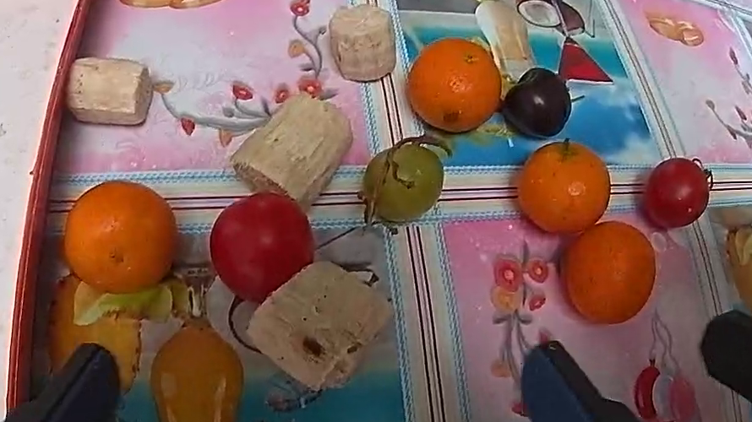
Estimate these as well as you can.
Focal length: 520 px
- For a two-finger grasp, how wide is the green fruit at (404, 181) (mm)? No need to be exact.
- Close to 26mm.
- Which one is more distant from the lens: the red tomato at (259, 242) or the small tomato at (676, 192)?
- I'd go with the small tomato.
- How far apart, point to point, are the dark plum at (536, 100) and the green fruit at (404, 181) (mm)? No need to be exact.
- It comes to 71mm.
